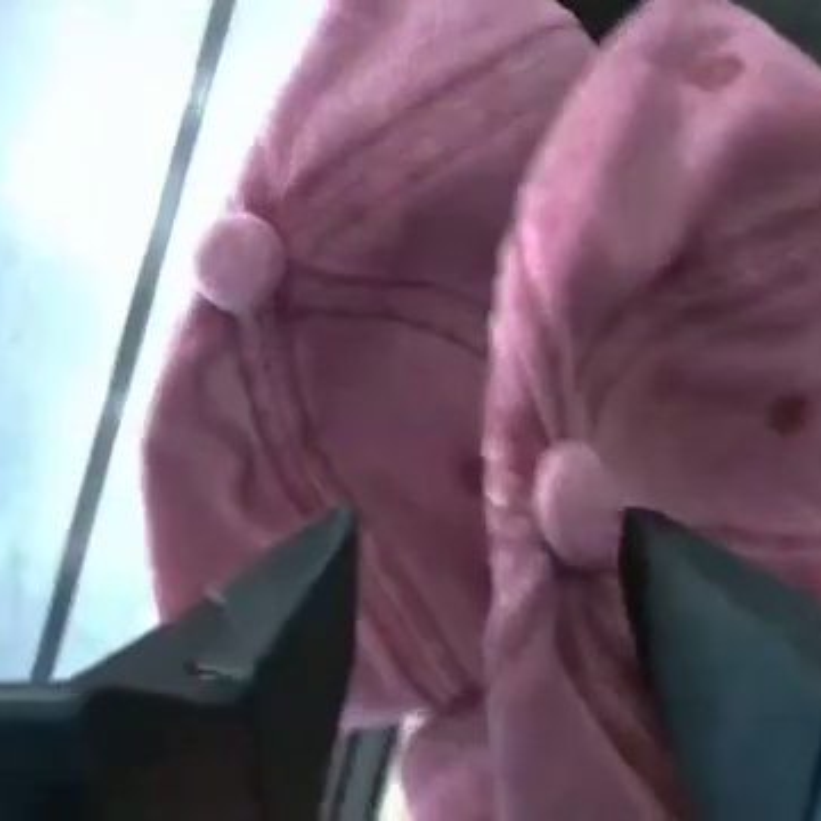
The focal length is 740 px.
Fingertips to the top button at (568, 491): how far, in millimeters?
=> 16 millimeters
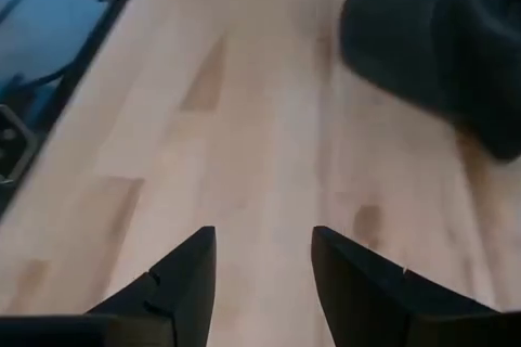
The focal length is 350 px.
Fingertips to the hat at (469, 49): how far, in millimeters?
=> 228 millimeters
